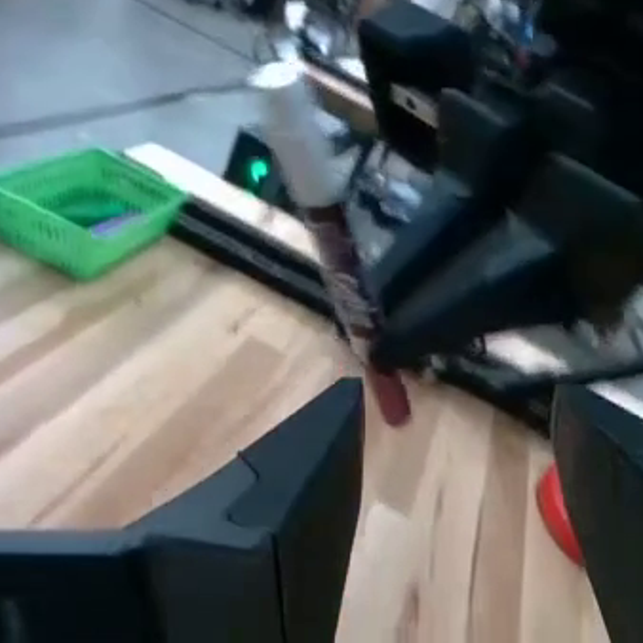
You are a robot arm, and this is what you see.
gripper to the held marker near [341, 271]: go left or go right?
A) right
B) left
B)
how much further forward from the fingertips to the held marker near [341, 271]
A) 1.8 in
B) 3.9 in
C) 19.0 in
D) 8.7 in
A)
